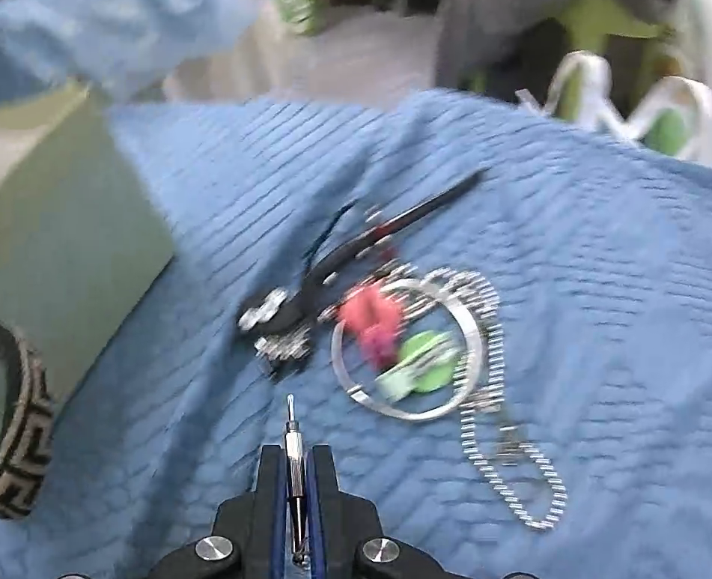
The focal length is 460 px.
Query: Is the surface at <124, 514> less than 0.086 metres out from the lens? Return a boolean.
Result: false
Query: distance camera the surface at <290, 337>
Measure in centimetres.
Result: roughly 19.8 centimetres
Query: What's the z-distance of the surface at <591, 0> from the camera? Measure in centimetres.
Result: roughly 47.0 centimetres
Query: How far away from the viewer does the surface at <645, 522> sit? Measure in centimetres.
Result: roughly 15.4 centimetres
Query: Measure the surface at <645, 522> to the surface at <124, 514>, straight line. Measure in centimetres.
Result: roughly 22.9 centimetres
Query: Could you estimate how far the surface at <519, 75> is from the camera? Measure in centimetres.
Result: roughly 70.3 centimetres
